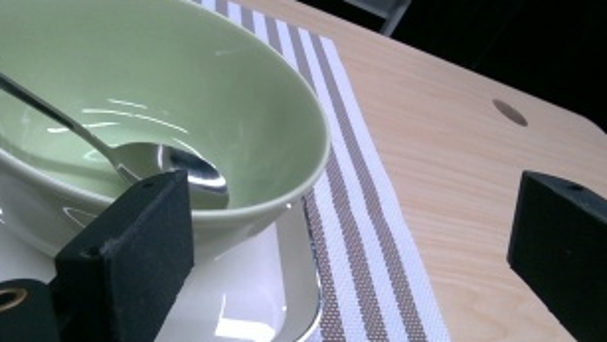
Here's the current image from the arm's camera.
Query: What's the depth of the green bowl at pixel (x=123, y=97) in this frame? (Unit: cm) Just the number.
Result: 19.0
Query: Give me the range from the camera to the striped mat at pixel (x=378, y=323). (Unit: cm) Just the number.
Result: 19.4
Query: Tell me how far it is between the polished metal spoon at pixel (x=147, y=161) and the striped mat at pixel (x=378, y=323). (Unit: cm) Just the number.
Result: 12.3
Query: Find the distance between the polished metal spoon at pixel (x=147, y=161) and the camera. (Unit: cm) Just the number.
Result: 17.1
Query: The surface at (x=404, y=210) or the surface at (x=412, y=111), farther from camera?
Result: surface at (x=412, y=111)
